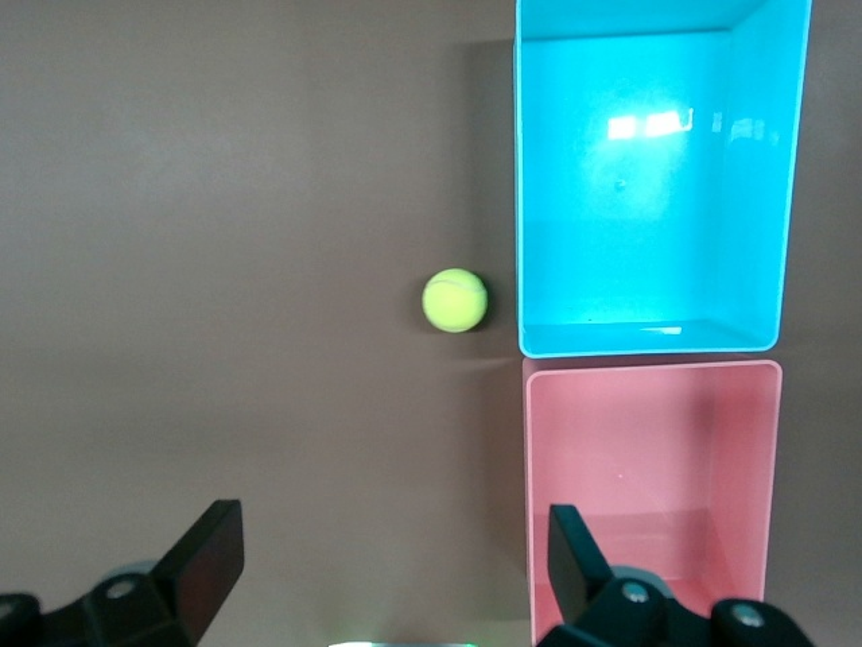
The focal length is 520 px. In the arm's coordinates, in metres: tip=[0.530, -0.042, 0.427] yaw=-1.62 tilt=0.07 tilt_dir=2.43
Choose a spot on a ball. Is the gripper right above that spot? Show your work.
Ball: pixel (455, 301)
Spot straight below the gripper: (436, 320)
Offset right in the picture ≈ 0.020 m
Offset up in the picture ≈ 0.020 m
Picture right, in the arm's axes = (cos(yaw), sin(yaw)) = (cos(-1.62), sin(-1.62)) = (-0.049, -0.999)
Picture up, in the arm's axes = (-sin(yaw), cos(yaw)) = (0.999, -0.049)
Move = offset right × picture right + offset up × picture up = 0.020 × (-0.049, -0.999) + 0.020 × (0.999, -0.049) = (0.019, -0.021) m
Goal = tip + move = (0.530, -0.042) + (0.019, -0.021) = (0.549, -0.063) m
Length of the move = √(0.019² + (-0.021)²) = 0.028 m
Lined up (within 0.02 m)? 0.028 ≥ 0.02, so no
